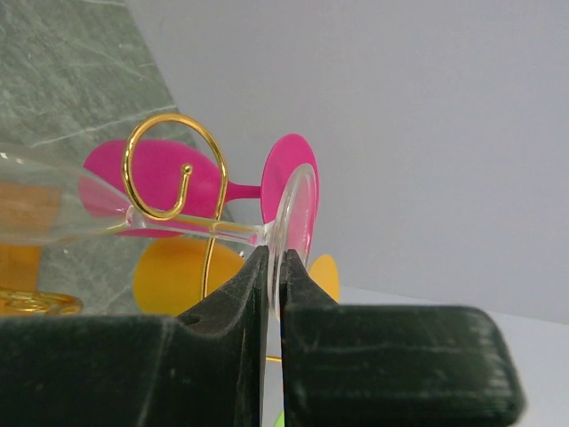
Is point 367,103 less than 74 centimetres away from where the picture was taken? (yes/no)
Yes
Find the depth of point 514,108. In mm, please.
369 millimetres
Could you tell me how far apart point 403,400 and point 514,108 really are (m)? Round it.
0.43 metres
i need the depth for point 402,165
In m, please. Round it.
0.47 metres
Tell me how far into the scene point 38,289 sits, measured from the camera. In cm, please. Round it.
40 centimetres
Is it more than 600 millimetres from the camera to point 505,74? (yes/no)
No
